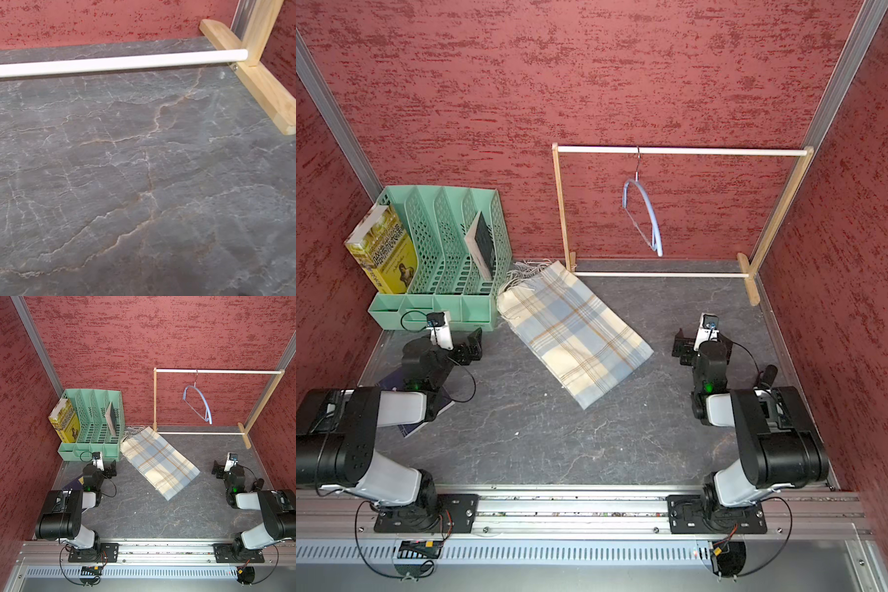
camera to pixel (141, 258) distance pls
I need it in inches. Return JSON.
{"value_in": 8.3}
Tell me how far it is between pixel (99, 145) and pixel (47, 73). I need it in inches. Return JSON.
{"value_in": 5.0}
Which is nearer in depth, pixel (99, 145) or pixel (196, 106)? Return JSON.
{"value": "pixel (99, 145)"}
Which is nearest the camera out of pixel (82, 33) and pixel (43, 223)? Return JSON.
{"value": "pixel (43, 223)"}
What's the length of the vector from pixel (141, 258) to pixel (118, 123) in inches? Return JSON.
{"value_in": 5.3}
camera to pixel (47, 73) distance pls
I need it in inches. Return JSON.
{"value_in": 13.6}
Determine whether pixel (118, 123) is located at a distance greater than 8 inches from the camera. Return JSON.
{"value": true}
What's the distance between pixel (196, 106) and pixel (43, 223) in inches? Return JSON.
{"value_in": 8.0}
